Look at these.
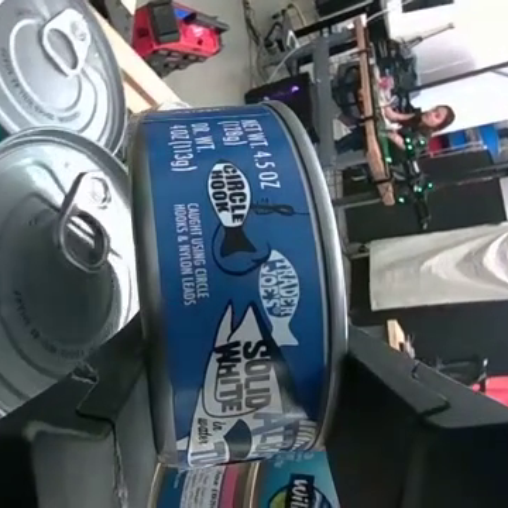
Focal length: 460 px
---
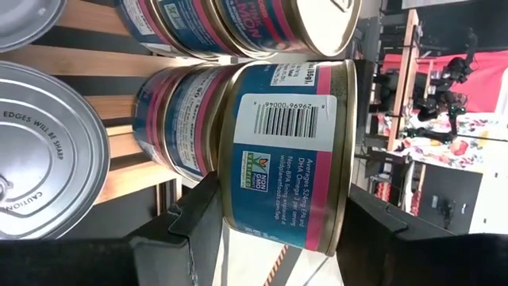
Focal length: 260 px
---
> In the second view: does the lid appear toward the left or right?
left
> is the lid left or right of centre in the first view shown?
left
